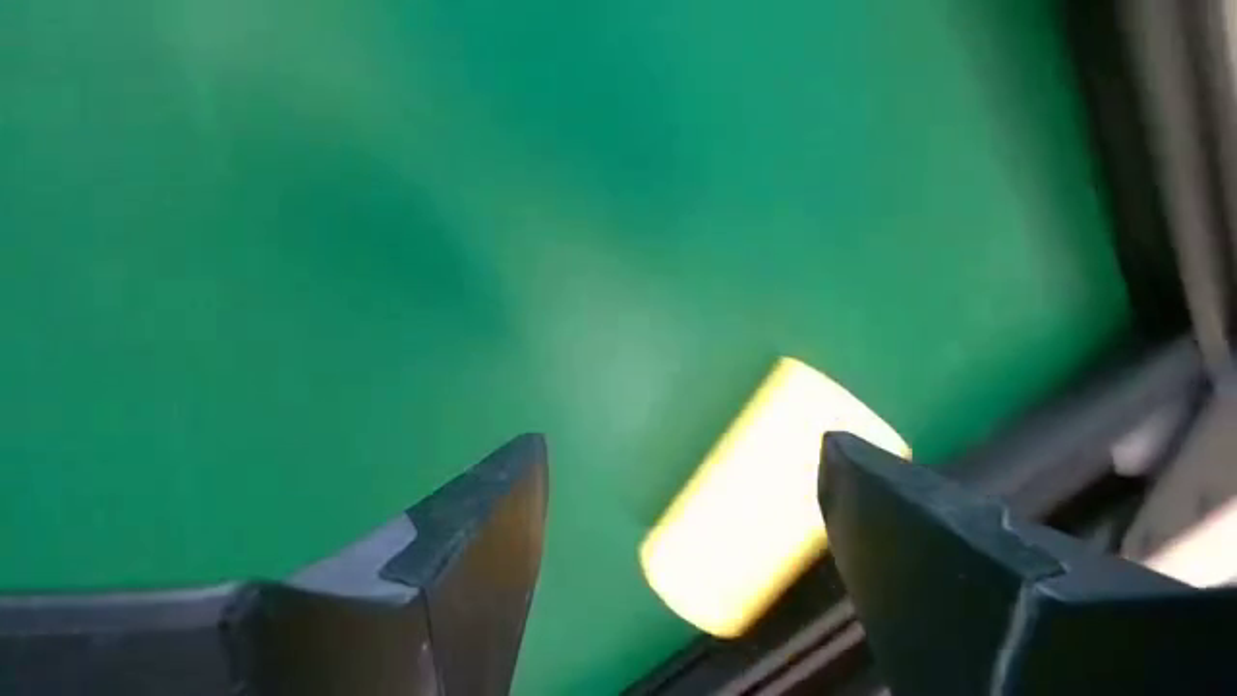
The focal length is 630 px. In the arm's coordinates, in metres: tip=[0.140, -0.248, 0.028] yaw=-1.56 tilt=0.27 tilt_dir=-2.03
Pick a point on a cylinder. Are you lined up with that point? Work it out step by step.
Cylinder: at (762, 497)
Going straight down, the gripper lands at: (638, 354)
Gap right in the image ~ 0.034 m
Gap up in the image ~ -0.047 m
Image right, in the arm's axes = (cos(yaw), sin(yaw)) = (cos(-1.56), sin(-1.56)) = (0.011, -1.000)
Image up, in the arm's axes = (-sin(yaw), cos(yaw)) = (1.000, 0.011)
Move = gap right * image right + gap up * image up = 0.034 * (0.011, -1.000) + (-0.047) * (1.000, 0.011) = (-0.047, -0.035) m
Goal = tip + move = (0.140, -0.248) + (-0.047, -0.035) = (0.093, -0.283) m
Distance to move = sqrt((-0.047)**2 + (-0.035)**2) = 0.059 m
Lined up (within 0.02 m)? 0.059 >= 0.02, so no
